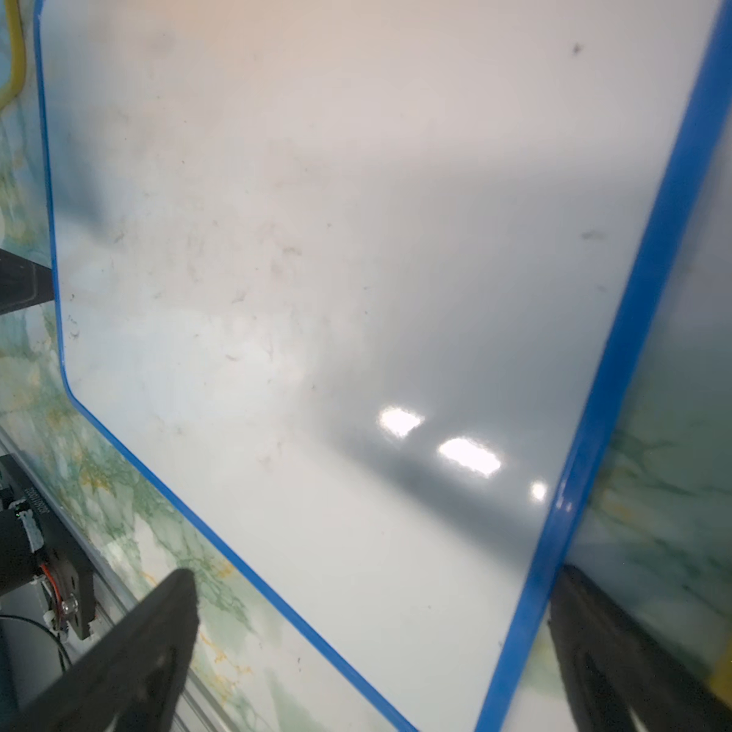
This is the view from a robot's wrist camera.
How much should the claw move across and up or down to aim at the whiteboard near column 371, row 202?
A. right 0.00 metres, then down 0.07 metres
B. right 0.00 metres, then up 0.07 metres
-> B
How far away along the pointing direction is the whiteboard near column 371, row 202 from the gripper fingertips?
A. 0.07 metres
B. 0.05 metres
C. 0.16 metres
D. 0.11 metres
-> B
